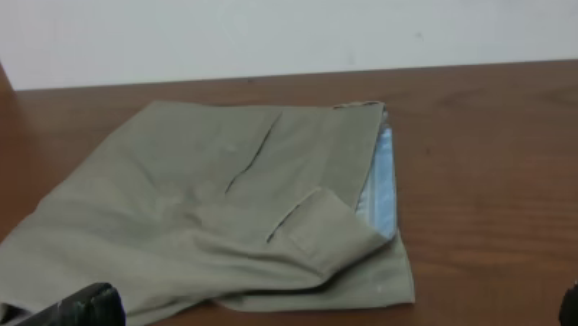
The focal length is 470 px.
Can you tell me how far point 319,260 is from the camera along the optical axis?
0.28 m

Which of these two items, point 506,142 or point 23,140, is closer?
point 506,142

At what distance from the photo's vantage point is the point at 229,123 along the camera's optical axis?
1.560 feet

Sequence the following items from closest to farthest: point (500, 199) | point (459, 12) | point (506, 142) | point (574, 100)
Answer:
point (500, 199) < point (506, 142) < point (574, 100) < point (459, 12)

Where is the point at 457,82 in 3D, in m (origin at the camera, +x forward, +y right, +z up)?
(0.536, 0.201, 0.095)

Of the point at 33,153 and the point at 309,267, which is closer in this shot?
the point at 309,267

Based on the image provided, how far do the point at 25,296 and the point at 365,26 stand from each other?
0.44 meters

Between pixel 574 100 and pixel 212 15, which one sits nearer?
pixel 574 100

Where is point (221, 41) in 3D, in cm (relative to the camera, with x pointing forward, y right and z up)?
(61.9, -8.7, 15.9)

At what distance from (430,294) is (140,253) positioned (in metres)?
0.19

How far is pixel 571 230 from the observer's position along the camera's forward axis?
31.8cm

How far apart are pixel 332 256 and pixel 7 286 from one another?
0.699 feet

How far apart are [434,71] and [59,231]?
440mm

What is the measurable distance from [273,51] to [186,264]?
373 millimetres

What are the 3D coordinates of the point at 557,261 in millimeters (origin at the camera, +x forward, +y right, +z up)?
(298, 180, -67)

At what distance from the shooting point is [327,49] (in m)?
0.60

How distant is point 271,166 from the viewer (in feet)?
1.31

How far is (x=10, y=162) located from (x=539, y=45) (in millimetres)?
627

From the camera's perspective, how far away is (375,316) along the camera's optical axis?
0.952ft

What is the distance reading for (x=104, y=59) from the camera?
66.6cm

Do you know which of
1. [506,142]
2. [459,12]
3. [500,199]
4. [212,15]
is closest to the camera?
[500,199]

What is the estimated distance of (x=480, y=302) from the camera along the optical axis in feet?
0.93

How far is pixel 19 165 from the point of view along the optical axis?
53.2 centimetres
